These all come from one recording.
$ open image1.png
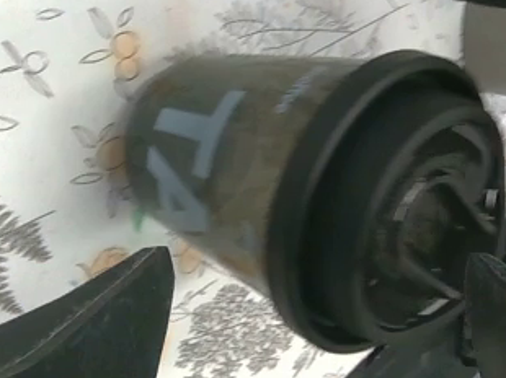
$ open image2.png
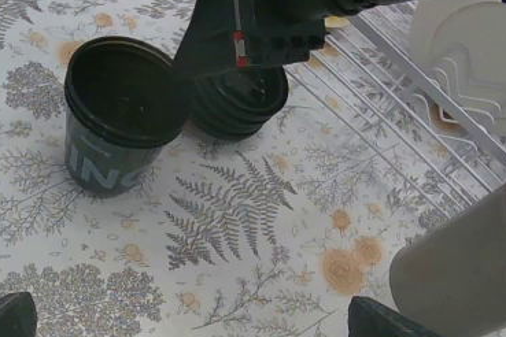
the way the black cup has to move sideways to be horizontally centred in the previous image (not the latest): left.
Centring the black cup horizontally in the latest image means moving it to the right.
